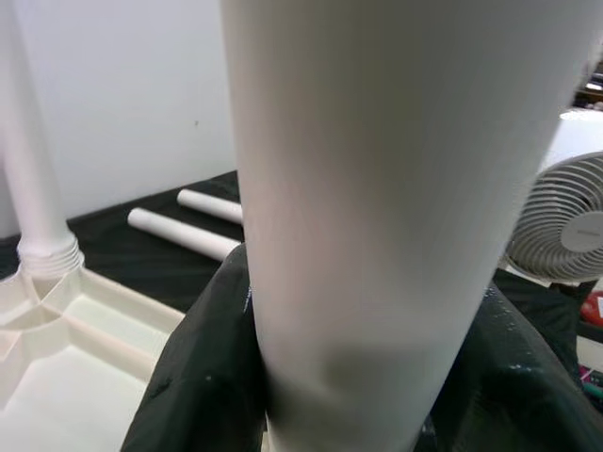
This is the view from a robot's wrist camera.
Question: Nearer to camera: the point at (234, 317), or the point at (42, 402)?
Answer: the point at (234, 317)

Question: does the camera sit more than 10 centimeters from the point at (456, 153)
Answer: nope

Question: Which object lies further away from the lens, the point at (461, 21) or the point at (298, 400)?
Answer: the point at (298, 400)

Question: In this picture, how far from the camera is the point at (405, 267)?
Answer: 5.5 centimeters

